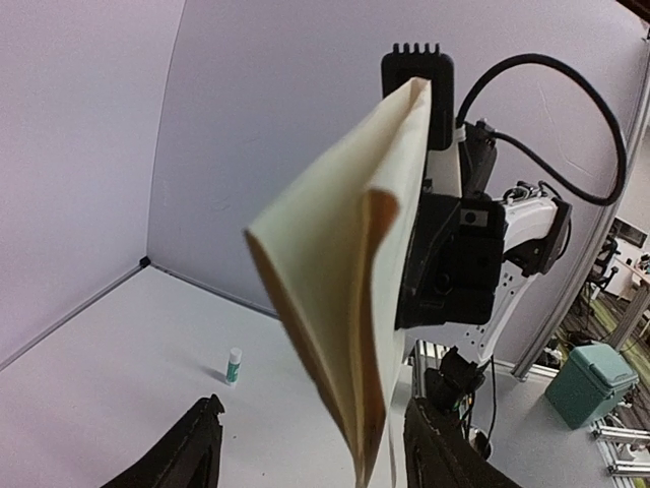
distance camera to the small tube at (235, 366): 556 millimetres
the white table at (102, 386) distance to camera: 472 millimetres
the spot at pixel (190, 235) depth value: 824 millimetres
deeper of the spot at pixel (85, 345) and the spot at pixel (228, 116): the spot at pixel (228, 116)
the spot at pixel (298, 402) depth estimate: 583 millimetres
the small tube at (235, 366) ↔ the white table at (102, 386) distance: 240 millimetres
camera range to the spot at pixel (435, 372): 711 millimetres
the spot at pixel (598, 85) camera range: 513 millimetres
